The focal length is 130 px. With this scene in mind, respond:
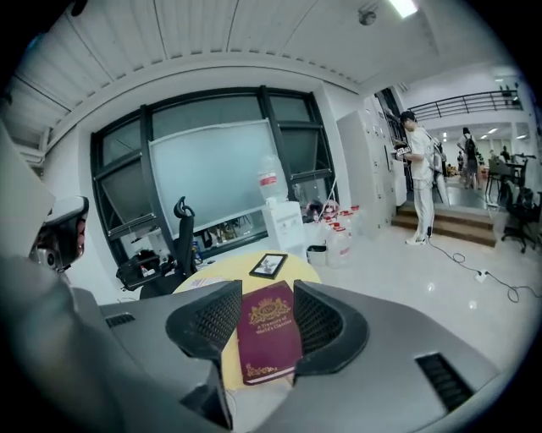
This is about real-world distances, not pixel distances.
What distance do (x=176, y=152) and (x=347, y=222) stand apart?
2311 millimetres

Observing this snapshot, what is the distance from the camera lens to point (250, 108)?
153.8 centimetres

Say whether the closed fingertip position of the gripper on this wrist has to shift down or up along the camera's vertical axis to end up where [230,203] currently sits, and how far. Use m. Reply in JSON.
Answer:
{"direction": "up", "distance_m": 0.240}

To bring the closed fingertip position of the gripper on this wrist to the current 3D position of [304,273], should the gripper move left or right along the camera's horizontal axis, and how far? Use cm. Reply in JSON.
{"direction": "right", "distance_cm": 13.1}

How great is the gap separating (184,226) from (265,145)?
1.426m

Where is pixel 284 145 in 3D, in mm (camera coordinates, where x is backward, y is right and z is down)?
(-1601, 202, -981)

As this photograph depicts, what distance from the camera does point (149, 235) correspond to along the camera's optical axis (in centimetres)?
139.3

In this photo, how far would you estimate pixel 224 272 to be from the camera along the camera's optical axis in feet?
1.739

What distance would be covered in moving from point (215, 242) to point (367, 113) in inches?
110.99

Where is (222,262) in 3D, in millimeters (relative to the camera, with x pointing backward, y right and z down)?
(-625, -242, 231)

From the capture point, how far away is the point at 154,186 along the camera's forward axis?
3.788 feet

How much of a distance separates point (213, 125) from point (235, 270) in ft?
5.618

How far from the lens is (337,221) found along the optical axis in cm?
147.2

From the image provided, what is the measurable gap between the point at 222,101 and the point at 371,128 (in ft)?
6.889

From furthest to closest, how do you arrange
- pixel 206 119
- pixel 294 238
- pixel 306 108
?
pixel 306 108, pixel 206 119, pixel 294 238

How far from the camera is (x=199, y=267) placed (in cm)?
128.4

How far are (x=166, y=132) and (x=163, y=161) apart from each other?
1.435 ft

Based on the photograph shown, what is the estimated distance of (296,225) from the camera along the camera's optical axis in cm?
120.8

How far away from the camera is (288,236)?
3.918 ft

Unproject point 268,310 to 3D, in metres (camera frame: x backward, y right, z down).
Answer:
(-0.263, -0.003, 0.217)

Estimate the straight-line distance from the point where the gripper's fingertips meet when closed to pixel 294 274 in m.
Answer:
0.372

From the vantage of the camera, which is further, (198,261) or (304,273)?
(198,261)

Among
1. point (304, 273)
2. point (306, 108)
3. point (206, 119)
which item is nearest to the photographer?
point (304, 273)

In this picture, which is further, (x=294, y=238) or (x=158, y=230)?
(x=158, y=230)

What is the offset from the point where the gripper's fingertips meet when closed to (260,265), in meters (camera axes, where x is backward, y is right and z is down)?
(-0.421, -0.030, 0.147)

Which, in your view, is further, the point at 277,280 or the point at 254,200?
the point at 254,200

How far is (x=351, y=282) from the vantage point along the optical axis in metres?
1.032
